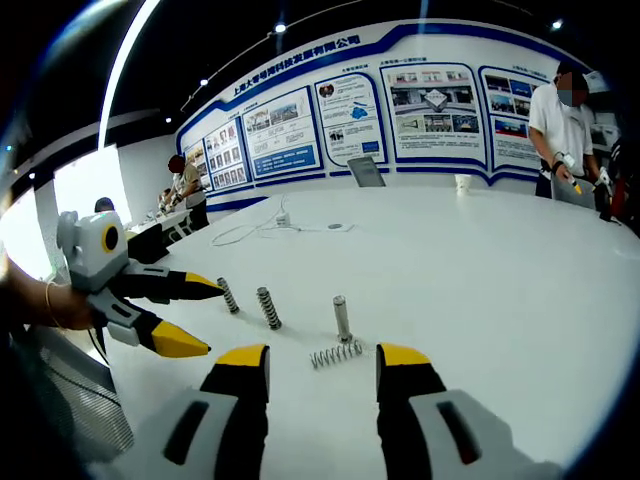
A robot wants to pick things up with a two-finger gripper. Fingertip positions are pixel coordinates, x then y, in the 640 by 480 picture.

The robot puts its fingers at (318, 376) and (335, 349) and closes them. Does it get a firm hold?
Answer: No

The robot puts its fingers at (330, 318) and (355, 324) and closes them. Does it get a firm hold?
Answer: Yes

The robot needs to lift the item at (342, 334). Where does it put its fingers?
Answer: [[335, 333], [349, 312]]

